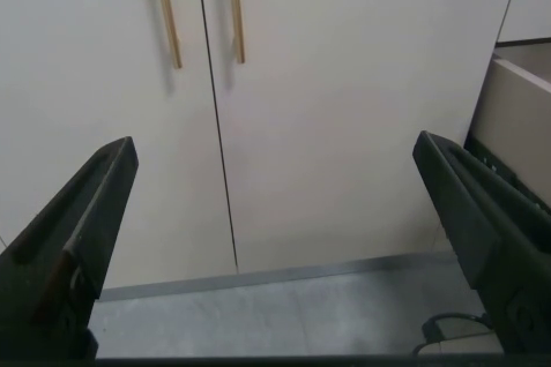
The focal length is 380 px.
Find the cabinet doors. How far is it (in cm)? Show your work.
Location: (343, 100)
Endpoints: (218, 111), (471, 111)
Size in the image = 471 - 218 = 253 px
Physical size: about 41.0 cm
Distance = focal length * physical size / size in the image = 380 * 41.0 / 253 = 61.6 cm
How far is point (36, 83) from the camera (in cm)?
51.9
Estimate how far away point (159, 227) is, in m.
0.699
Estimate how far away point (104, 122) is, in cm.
56.4
